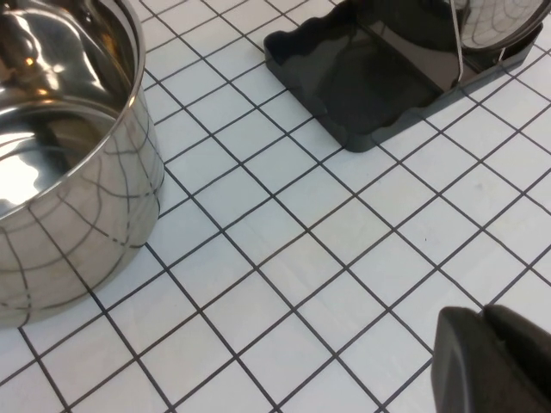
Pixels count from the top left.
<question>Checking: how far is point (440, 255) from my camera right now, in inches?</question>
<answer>About 14.6 inches.</answer>
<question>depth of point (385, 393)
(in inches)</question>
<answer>About 12.6 inches.</answer>
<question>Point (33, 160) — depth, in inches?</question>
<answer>About 16.8 inches.</answer>
